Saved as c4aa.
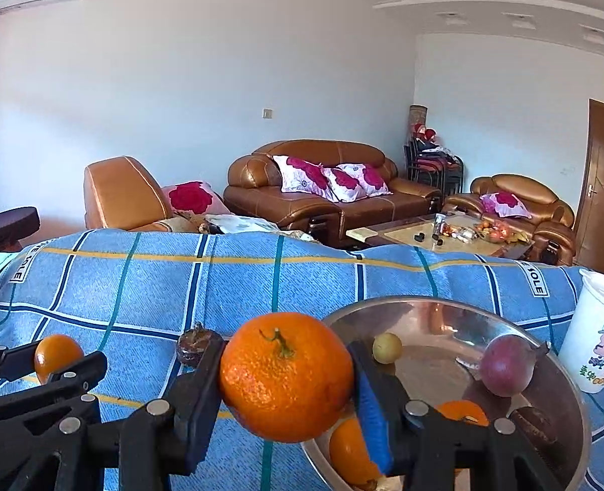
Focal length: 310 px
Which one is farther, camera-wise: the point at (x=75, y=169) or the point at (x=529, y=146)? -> point at (x=529, y=146)
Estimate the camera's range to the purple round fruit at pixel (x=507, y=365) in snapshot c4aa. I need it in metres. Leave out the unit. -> 0.189
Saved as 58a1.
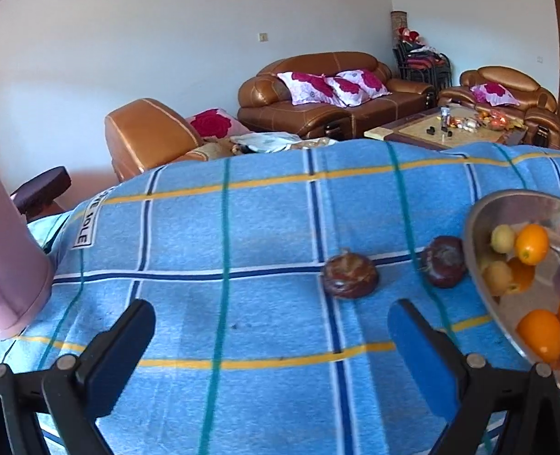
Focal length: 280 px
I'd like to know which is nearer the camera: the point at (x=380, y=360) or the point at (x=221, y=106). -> point at (x=380, y=360)
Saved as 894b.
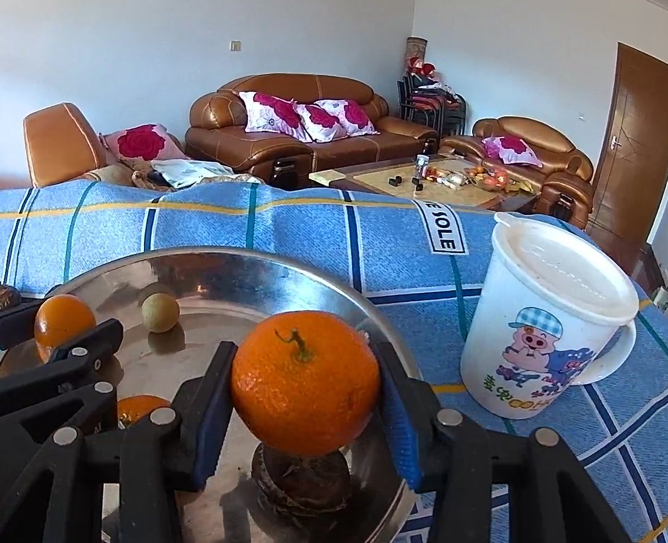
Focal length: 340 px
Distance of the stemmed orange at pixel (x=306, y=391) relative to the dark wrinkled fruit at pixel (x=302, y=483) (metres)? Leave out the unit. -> 0.058
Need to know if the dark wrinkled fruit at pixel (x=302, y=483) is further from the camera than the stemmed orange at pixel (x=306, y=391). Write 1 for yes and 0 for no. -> 1
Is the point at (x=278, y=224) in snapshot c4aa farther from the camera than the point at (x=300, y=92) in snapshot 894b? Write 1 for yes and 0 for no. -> 0
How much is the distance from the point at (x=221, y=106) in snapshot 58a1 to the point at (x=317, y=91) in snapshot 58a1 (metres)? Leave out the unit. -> 0.876
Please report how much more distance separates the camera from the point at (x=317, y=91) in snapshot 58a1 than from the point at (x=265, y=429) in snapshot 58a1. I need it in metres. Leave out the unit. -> 1.971
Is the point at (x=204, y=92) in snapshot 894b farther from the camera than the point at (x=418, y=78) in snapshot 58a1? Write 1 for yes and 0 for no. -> 0
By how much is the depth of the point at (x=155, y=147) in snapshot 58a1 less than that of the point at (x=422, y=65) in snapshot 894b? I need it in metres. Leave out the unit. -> 2.411
